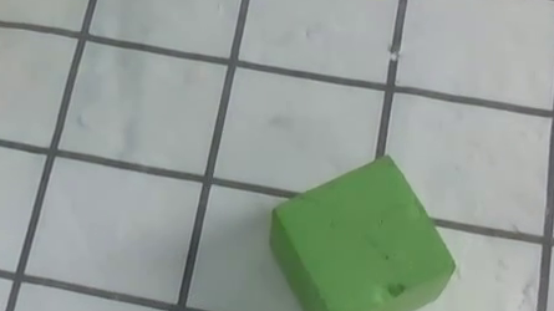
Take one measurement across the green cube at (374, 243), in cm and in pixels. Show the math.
Real span: about 4.0 cm
Endpoints: (290, 285), (428, 217)
Span in pixels = sqrt((428 - 290)^2 + (285 - 217)^2) = 154 px
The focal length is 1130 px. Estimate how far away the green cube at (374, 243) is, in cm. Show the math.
Depth = focal length * real span / span in pixels = 1130 * 4.0 / 154 = 29.4 cm
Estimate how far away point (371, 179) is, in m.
0.292
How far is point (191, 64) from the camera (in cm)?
35.3
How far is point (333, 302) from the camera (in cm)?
28.1
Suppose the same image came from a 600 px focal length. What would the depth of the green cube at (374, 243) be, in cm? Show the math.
Depth = focal length * real span / span in pixels = 600 * 4.0 / 154 = 15.6 cm
